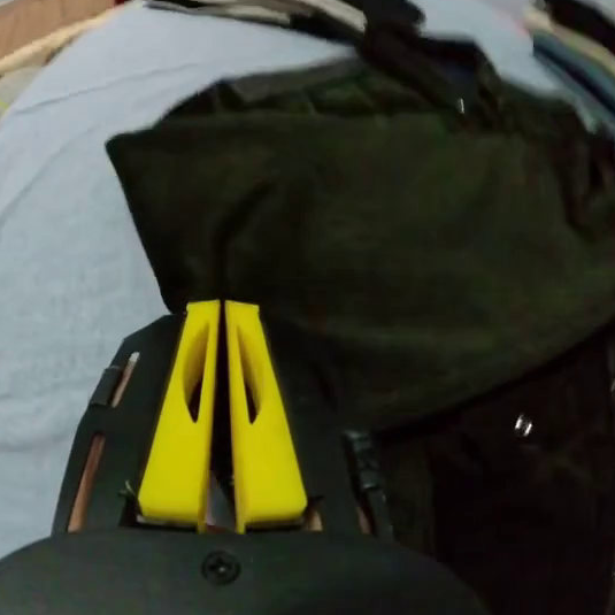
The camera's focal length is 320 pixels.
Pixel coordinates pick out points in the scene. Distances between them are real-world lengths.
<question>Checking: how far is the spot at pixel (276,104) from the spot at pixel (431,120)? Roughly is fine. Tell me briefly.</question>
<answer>approx 5 in</answer>
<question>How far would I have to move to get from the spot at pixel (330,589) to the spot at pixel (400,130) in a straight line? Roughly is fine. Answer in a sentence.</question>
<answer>They're about 11 in apart.</answer>
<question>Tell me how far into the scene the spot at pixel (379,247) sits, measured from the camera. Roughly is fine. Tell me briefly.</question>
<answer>Approximately 7 in.</answer>
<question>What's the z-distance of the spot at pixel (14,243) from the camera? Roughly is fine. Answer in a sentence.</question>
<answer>It's about 6 in away.</answer>
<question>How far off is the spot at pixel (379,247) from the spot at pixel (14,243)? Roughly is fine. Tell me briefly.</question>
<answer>Estimated: 9 in.</answer>
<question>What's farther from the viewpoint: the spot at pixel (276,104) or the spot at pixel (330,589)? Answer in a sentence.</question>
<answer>The spot at pixel (276,104) is deeper.</answer>
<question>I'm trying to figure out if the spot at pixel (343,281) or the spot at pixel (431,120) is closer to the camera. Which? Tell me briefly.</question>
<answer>Looks like the spot at pixel (343,281).</answer>
